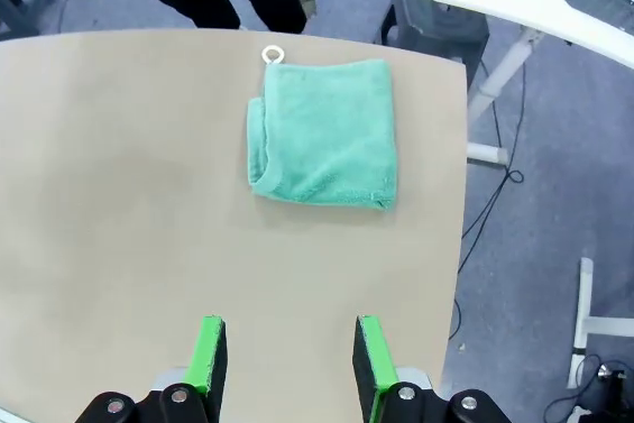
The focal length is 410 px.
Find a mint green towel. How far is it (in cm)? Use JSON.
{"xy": [321, 122], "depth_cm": 47.5}
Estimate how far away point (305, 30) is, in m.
1.50
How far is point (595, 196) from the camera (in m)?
1.31
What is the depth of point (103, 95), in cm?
52.7
